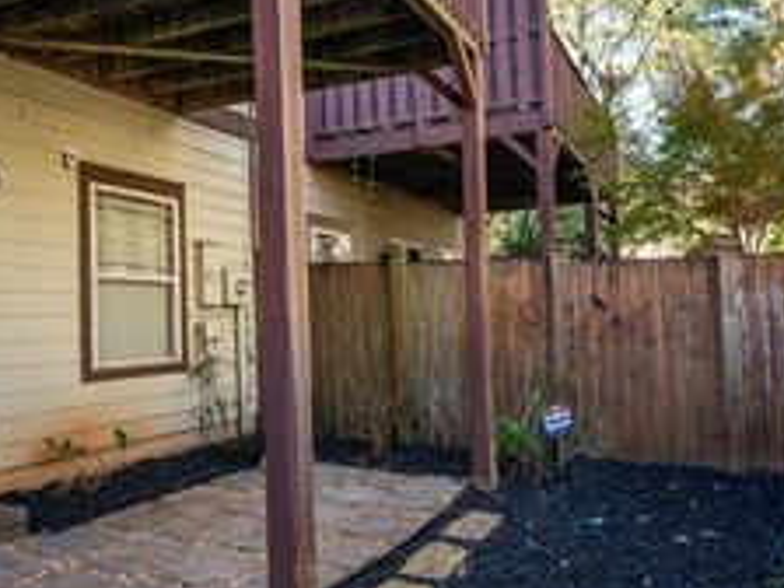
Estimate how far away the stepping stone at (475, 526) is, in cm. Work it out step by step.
Opposite edges: (441, 536), (502, 518)
Real size ≈ 32.6 cm
Apparent size = √((502 - 441)² + (536 - 518)²) = 64 px
Focal length ≈ 730 px
Distance = focal length × real size / apparent size = 730 × 32.6 / 64 = 371.8 cm
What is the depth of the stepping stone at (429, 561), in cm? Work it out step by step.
Opposite edges: (397, 571), (468, 551)
Real size ≈ 32.7 cm
Apparent size = √((468 - 397)² + (571 - 551)²) = 74 px
Distance = focal length × real size / apparent size = 730 × 32.7 / 74 = 322.6 cm
